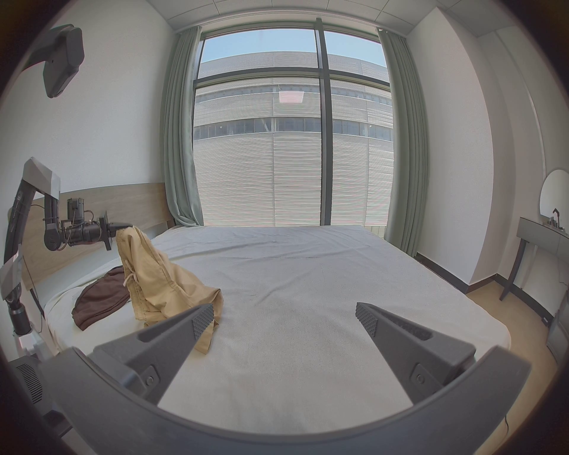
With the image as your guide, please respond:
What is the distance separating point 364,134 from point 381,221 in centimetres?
95.0

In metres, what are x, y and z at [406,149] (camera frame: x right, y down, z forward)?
(1.240, -0.791, 1.195)

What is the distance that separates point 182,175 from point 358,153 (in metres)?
1.78

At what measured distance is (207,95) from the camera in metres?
1.24

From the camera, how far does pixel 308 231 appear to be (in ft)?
4.18

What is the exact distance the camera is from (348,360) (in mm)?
269

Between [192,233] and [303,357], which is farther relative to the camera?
[192,233]

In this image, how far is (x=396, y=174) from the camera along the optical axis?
1.28 m

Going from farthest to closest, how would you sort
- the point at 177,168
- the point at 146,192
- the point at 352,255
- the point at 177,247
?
the point at 177,168 > the point at 146,192 > the point at 177,247 > the point at 352,255

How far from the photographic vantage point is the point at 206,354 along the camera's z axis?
0.950ft

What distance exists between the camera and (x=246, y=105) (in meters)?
1.30

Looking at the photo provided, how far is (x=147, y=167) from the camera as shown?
107.4 cm

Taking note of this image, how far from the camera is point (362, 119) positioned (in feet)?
4.22

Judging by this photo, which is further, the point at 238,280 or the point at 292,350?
the point at 238,280

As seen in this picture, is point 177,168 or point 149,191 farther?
point 177,168

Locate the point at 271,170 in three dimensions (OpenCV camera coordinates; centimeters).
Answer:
(-12.8, -57.7, 149.0)

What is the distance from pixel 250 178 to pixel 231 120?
0.66m

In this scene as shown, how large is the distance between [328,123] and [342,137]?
195 millimetres

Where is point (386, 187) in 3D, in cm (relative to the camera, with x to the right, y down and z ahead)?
(110.4, -43.3, 143.9)

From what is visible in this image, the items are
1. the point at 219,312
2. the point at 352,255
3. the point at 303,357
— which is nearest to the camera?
the point at 303,357

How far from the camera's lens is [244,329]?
37.9cm

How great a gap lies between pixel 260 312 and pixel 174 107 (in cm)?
188.7

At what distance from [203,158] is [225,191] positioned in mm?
427
